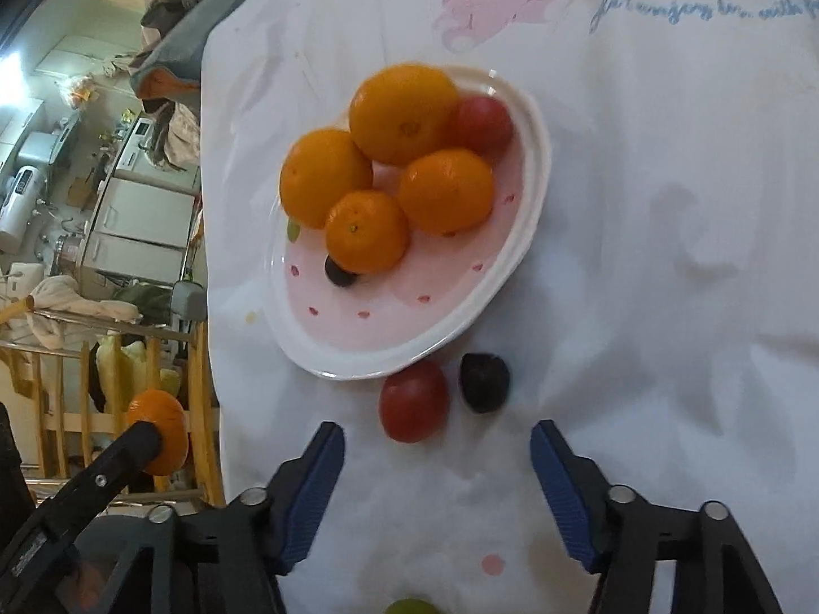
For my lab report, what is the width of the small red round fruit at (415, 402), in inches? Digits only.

1.3

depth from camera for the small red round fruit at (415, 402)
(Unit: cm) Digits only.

14.5

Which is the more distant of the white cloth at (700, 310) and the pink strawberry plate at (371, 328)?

pink strawberry plate

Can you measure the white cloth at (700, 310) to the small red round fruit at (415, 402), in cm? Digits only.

11.9

